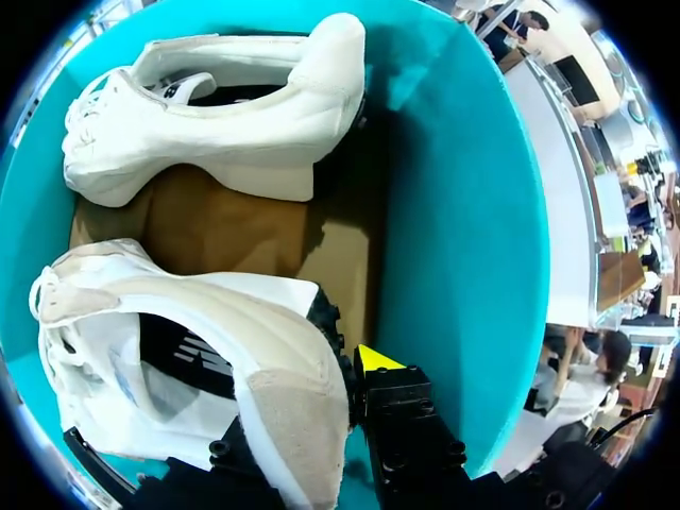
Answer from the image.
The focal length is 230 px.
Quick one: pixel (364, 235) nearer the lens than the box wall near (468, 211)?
nope

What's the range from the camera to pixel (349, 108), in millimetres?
90 mm

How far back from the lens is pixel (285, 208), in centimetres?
16.7 cm

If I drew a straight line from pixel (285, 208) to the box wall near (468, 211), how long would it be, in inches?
5.0 in

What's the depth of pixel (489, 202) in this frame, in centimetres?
7.7 cm

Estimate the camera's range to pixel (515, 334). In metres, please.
0.058 m

